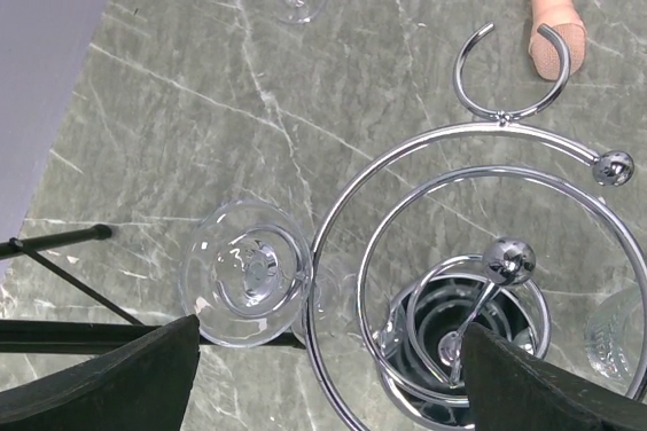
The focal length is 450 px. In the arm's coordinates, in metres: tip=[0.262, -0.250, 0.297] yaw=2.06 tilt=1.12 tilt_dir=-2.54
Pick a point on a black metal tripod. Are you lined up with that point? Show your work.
Black metal tripod: pixel (2, 335)
Where the gripper would land, going straight down: (410, 363)
Error right in the image ≈ -0.211 m
Error up in the image ≈ 0.006 m
Image right, in the arm's axes = (cos(yaw), sin(yaw)) = (cos(2.06), sin(2.06)) = (-0.470, 0.883)
Image up, in the arm's axes = (-sin(yaw), cos(yaw)) = (-0.883, -0.470)
Move = error right · image right + error up · image up = -0.211 · (-0.470, 0.883) + 0.006 · (-0.883, -0.470) = (0.094, -0.189) m
New position = tip + move = (0.262, -0.250) + (0.094, -0.189) = (0.356, -0.439) m
Distance to move = √(0.094² + (-0.189)²) = 0.211 m
Lined up (within 0.02 m)? 0.211 ≥ 0.02, so no
